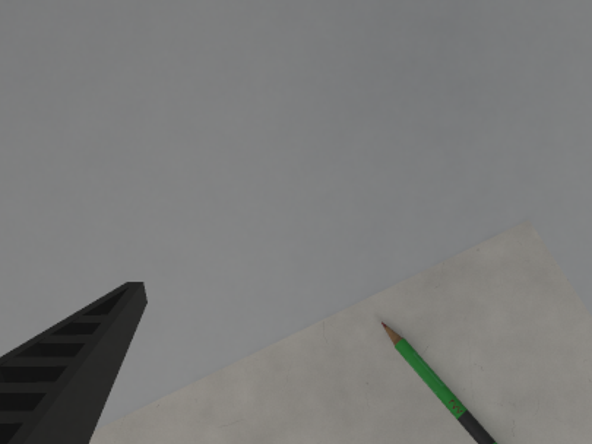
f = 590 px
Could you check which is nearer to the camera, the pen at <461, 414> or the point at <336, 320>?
the pen at <461, 414>
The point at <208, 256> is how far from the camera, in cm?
47.7 cm
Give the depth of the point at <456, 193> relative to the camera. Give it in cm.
43.4 cm
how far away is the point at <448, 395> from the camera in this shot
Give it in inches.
14.8 in
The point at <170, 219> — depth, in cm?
50.1 cm
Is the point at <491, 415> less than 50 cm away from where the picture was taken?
yes
